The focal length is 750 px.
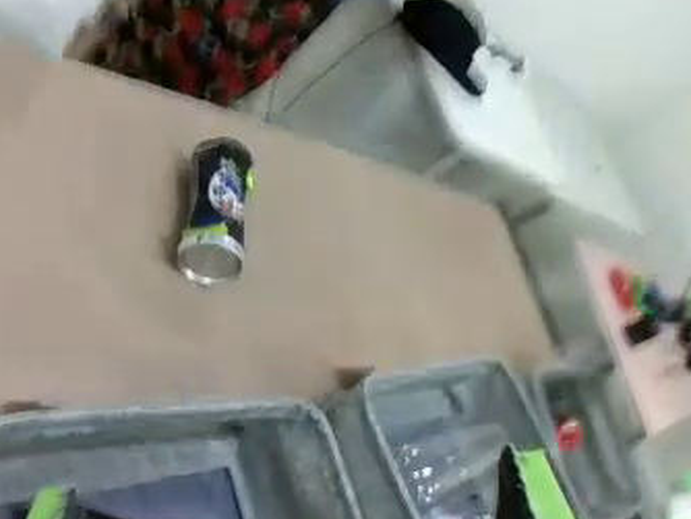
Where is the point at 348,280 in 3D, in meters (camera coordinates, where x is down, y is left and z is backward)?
(0.022, -0.004, -0.810)

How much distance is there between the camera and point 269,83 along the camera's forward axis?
1663 mm

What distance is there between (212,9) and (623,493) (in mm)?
1103

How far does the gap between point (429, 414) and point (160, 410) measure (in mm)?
431

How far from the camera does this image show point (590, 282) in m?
2.064

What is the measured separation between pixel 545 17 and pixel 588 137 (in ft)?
2.001

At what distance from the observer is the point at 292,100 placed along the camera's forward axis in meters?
1.682

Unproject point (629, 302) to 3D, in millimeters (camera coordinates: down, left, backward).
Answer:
(131, -914, -2284)

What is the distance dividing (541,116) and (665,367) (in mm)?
907

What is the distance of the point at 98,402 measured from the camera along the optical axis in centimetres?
48.6

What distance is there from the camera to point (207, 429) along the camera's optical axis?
0.516 meters

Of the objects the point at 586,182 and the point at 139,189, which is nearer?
the point at 139,189

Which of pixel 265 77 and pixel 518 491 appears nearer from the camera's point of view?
pixel 518 491

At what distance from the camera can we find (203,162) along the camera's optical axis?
0.643 meters

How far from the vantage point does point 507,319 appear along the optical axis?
3.673ft

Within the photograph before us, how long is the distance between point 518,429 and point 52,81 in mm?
593

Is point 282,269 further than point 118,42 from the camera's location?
No

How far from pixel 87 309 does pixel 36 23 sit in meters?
0.309

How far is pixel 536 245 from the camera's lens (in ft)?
12.445

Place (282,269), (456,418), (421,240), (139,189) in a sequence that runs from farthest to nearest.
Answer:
(421,240), (456,418), (282,269), (139,189)

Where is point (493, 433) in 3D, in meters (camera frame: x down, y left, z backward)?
(0.193, -0.168, -0.816)

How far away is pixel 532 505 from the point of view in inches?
4.74

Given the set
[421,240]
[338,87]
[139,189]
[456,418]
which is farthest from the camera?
[338,87]
